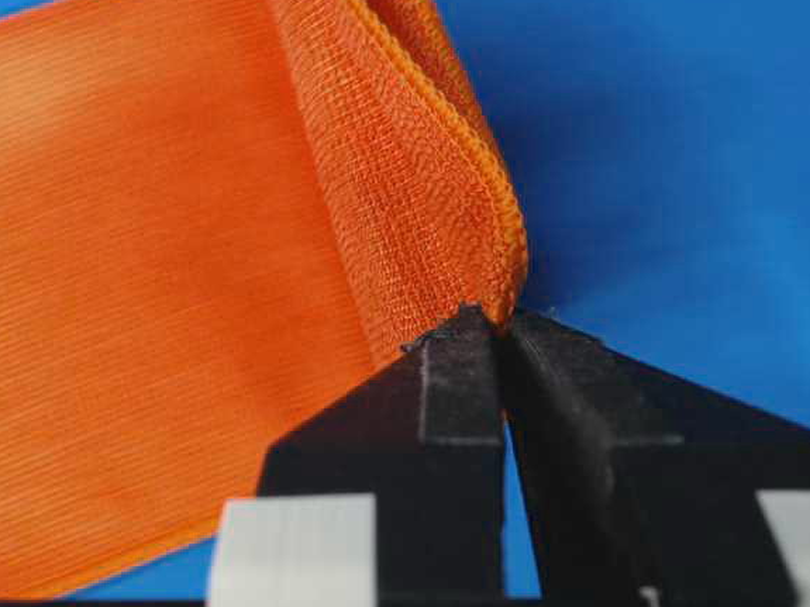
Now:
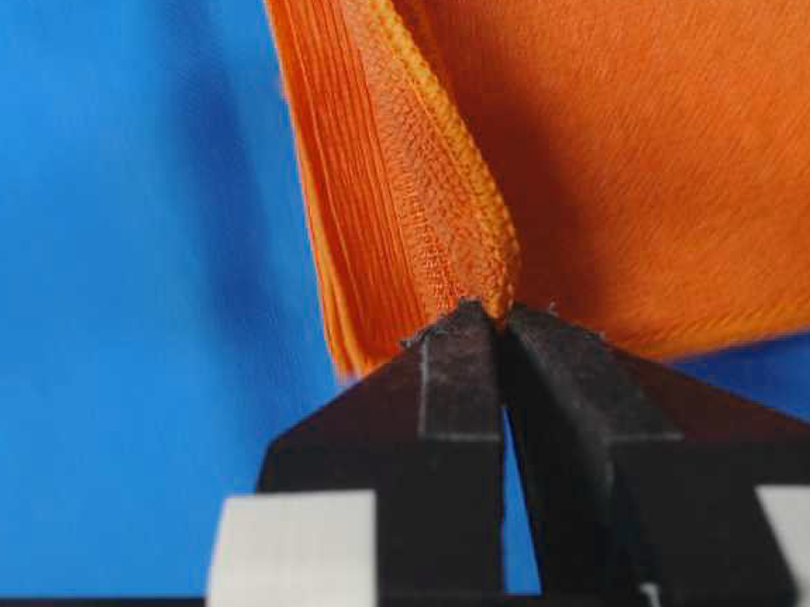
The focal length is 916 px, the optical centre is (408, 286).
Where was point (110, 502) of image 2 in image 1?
out of view
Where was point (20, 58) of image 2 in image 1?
out of view
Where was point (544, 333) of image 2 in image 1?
on the gripper
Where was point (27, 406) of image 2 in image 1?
out of view
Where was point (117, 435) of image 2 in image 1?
out of view
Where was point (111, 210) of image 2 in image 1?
out of view
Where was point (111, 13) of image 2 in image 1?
out of view
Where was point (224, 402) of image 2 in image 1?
out of view
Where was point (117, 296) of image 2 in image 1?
out of view
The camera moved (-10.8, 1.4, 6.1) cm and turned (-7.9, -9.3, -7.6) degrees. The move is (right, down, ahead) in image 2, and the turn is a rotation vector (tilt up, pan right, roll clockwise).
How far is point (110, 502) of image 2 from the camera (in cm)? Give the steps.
In image 1: out of view, so can't triangulate
Depth ≈ 20.3 cm
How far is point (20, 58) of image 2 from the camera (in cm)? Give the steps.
In image 1: out of view, so can't triangulate
Depth ≈ 20.4 cm
